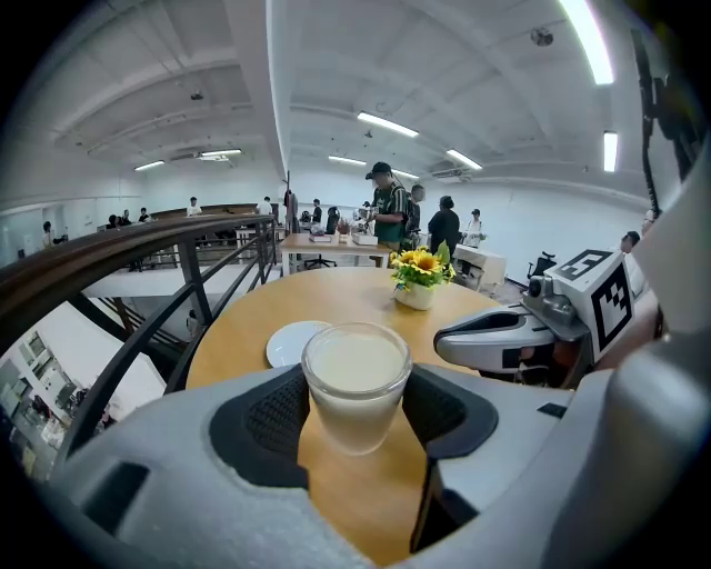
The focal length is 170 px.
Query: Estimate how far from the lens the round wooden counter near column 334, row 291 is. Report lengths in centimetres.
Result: 56 centimetres
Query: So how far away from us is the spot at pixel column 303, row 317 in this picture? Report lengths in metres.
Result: 0.40 metres
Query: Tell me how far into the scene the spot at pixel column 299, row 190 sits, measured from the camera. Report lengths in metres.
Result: 5.24 metres
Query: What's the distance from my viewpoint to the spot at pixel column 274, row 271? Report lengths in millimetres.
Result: 2664 millimetres
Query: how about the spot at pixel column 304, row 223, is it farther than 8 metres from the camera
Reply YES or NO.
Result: NO
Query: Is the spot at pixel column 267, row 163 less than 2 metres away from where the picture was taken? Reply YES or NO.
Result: NO
